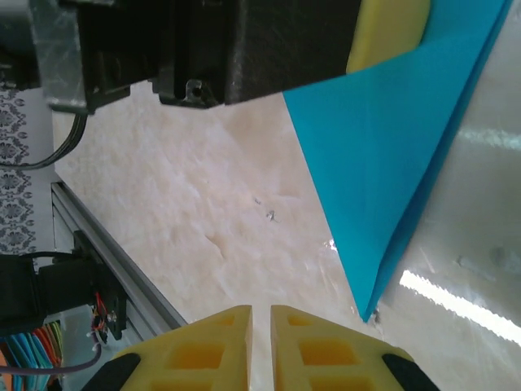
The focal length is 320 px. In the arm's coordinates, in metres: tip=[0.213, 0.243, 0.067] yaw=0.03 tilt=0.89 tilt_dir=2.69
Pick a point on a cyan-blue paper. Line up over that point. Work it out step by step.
Cyan-blue paper: pixel (377, 128)
Where the gripper would land: (366, 275)
Offset right in the picture ≈ 0.005 m
Offset up in the picture ≈ 0.060 m
Picture right, in the arm's axes = (cos(yaw), sin(yaw)) = (cos(0.03), sin(0.03)) = (1.000, 0.030)
Picture up, in the arm's axes = (-sin(yaw), cos(yaw)) = (-0.030, 1.000)
Move = offset right × picture right + offset up × picture up = 0.005 × (1.000, 0.030) + 0.060 × (-0.030, 1.000) = (0.003, 0.060) m
New position = tip + move = (0.213, 0.243) + (0.003, 0.060) = (0.216, 0.303) m
Length of the move = √(0.003² + 0.060²) = 0.060 m
Lined up before the move (within 0.02 m)? 0.060 ≥ 0.02, so no
